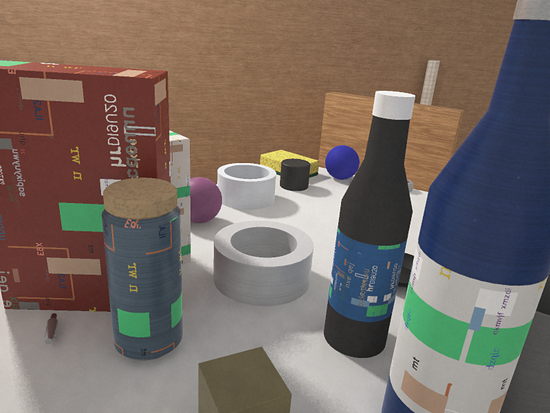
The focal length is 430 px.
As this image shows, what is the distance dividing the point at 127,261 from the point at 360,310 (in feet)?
0.650

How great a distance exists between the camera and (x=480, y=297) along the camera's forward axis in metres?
0.244

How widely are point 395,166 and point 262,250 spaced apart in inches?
9.52

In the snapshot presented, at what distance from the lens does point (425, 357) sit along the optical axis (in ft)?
0.903

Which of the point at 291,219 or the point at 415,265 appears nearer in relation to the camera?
the point at 415,265

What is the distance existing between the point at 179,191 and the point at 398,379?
0.301 m

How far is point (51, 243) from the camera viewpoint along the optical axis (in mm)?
399

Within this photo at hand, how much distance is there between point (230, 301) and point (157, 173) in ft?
0.533

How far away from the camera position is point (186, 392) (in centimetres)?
34.4

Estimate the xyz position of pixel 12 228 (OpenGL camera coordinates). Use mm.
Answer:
(-238, -20, -392)

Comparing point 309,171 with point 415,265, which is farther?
point 309,171

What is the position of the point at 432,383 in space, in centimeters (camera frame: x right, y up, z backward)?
(10.0, -11.3, -27.6)

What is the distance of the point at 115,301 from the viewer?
0.351m

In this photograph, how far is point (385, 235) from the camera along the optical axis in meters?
0.347

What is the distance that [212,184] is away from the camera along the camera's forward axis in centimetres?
61.7

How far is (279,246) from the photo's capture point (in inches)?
20.88

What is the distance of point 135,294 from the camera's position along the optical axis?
0.341m

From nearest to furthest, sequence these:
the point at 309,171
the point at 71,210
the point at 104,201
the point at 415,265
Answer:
the point at 415,265, the point at 104,201, the point at 71,210, the point at 309,171

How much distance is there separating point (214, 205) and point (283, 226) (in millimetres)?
127

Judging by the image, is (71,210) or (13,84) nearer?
(13,84)

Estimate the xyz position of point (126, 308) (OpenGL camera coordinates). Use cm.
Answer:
(-11.9, -8.1, -34.7)

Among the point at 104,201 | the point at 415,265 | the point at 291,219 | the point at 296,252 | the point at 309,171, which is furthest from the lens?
the point at 309,171

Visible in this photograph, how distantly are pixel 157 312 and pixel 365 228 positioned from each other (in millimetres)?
181
